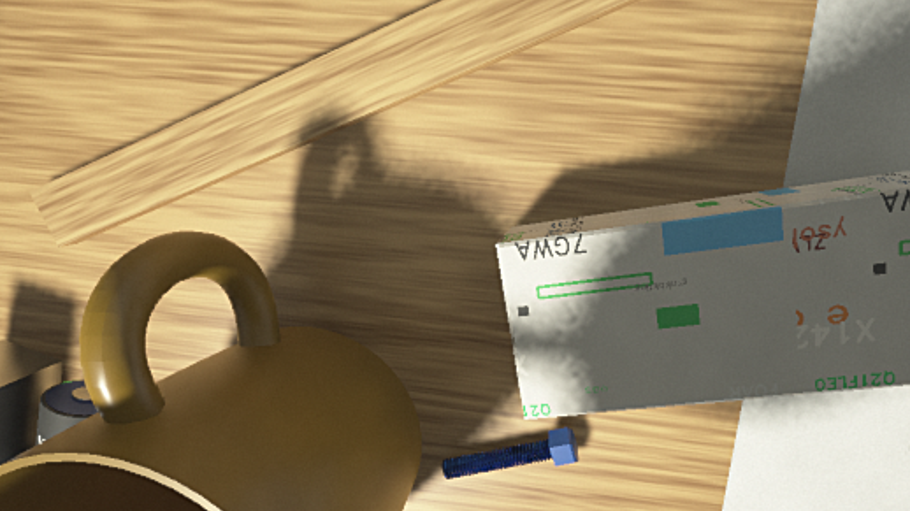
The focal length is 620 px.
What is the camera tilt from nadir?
16 deg

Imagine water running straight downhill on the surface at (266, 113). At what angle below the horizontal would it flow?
0 deg

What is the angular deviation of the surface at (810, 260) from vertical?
90 deg

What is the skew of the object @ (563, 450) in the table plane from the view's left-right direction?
17 deg

